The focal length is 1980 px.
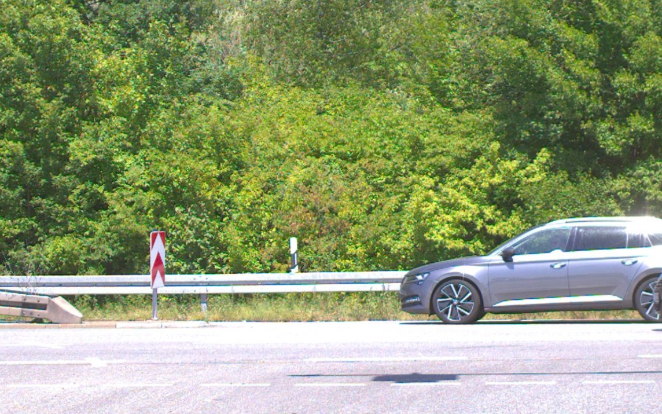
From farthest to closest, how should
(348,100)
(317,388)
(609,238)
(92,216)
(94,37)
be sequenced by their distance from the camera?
1. (348,100)
2. (94,37)
3. (92,216)
4. (609,238)
5. (317,388)

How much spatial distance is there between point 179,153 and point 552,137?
6730 millimetres

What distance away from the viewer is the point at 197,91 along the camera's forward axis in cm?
3838

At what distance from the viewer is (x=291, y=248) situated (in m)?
34.4

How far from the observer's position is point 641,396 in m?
13.3

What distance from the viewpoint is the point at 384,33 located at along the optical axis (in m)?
45.4

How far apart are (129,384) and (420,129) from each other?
70.5ft

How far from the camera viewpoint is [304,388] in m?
14.2

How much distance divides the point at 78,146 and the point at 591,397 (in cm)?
2391

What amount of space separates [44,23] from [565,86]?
9.65m

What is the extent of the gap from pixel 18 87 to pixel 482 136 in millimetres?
8430

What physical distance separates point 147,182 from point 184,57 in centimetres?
453

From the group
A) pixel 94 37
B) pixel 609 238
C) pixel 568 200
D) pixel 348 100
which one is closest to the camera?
pixel 609 238

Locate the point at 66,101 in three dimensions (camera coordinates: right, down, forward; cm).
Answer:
(-473, -187, 3536)

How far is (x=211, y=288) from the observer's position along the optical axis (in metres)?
32.7

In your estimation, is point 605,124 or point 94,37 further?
point 94,37

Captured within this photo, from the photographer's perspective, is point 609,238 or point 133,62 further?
point 133,62

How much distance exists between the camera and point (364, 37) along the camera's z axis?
4564 cm

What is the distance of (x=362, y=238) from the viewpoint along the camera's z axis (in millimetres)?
34326

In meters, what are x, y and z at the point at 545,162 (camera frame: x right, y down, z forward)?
(3.60, -0.74, 33.18)

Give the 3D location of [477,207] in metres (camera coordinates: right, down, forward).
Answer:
(2.45, 0.01, 33.14)

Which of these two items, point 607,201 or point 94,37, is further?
point 94,37

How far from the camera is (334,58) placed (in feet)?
145
